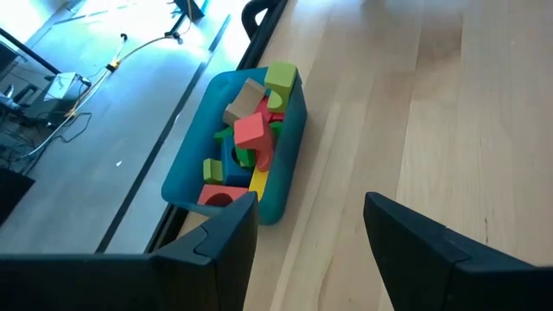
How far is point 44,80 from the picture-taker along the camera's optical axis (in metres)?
2.843

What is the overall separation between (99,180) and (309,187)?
2.039m

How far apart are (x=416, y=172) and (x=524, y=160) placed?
90mm

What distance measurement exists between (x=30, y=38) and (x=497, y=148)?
16.230ft

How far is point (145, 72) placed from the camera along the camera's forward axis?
242.8 centimetres

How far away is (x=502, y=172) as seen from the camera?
0.252 meters

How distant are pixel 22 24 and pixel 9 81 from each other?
3.319ft

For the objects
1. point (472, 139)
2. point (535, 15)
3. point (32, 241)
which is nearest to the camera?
point (472, 139)

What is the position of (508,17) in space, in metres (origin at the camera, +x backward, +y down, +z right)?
(-0.334, -0.170, 0.277)

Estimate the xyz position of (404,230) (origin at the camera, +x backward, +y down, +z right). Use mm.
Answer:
(-75, 19, 34)

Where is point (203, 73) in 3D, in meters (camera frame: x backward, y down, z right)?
(-2.107, -0.638, -0.571)

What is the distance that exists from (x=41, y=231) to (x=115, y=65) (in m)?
1.628

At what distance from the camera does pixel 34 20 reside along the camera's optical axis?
3.516 m

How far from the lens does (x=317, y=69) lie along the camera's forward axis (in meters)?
0.408

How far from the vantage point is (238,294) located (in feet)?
0.257

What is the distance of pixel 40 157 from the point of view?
236.2 centimetres

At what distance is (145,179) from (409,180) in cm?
175.8

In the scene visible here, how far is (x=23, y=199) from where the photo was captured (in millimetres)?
2131

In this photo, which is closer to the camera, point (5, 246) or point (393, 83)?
point (393, 83)

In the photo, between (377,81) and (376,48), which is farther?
(376,48)

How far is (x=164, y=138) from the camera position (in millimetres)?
1877

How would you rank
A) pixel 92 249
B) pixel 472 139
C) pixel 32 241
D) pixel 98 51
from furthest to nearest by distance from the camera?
pixel 98 51, pixel 32 241, pixel 92 249, pixel 472 139
